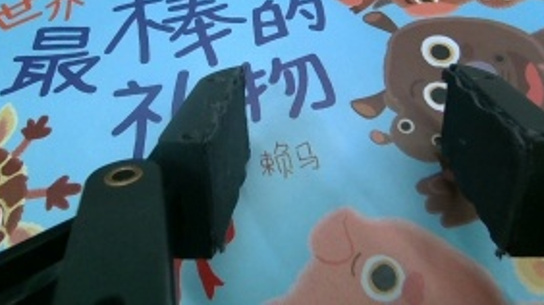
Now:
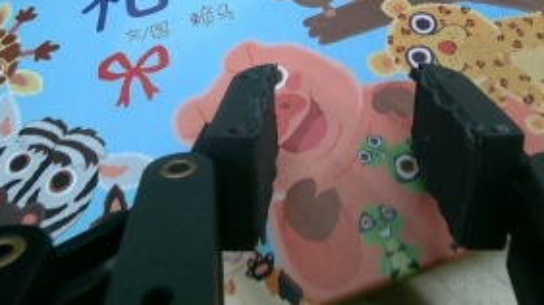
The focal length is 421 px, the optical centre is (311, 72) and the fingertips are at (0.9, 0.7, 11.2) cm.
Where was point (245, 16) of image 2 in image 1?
[336, 166]
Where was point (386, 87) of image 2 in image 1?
out of view
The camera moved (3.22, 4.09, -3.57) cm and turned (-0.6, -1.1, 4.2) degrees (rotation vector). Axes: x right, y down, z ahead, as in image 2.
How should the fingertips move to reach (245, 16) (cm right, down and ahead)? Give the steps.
Same point in image 1: (336, 166)
Lens distortion: small
Without the rotation = (336, 166) rotated by (0.6, 1.1, -4.2) degrees = (351, 159)
Disparity in y = 159 − 16 = 143 px
Pixels from centre = 159 − 72 = 87 px
Depth = (focal length × move down − pixels from centre × move ahead) ÷ disparity = (421 × 4.09 − 87 × (-3.57)) ÷ 143 = (1721.89 − (-310.59)) ÷ 143 = 2032.48 ÷ 143 = 14.2 cm
Right of the camera = (x − centre x) × depth ÷ focal length = (245 − 311) × 14.2 ÷ 421 = -2.2 cm
Down from the camera = (y − centre y) × depth ÷ focal length = (16 − 72) × 14.2 ÷ 421 = -1.9 cm
From the fingertips = (right, down, depth) − fingertips = (-2.2, -1.9, 14.2) − (0.9, 0.7, 11.2) = (-3.1, -2.6, 3.0) cm
If I closed now, would that point be between the fingertips? no
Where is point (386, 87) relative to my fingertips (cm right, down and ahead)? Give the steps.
Same point in image 1: out of view, so can't triangulate
Estimated depth ≈ 12.0 cm
Right of the camera = (x − centre x) × depth ÷ focal length = (386 − 311) × 12.0 ÷ 421 = 2.1 cm
Down from the camera = (y − centre y) × depth ÷ focal length = (87 − 72) × 12.0 ÷ 421 = 0.4 cm
From the fingertips = (right, down, depth) − fingertips = (2.1, 0.4, 12.0) − (0.9, 0.7, 11.2) = (1.2, -0.3, 0.8) cm
If I closed now, would that point be between the fingertips? maybe
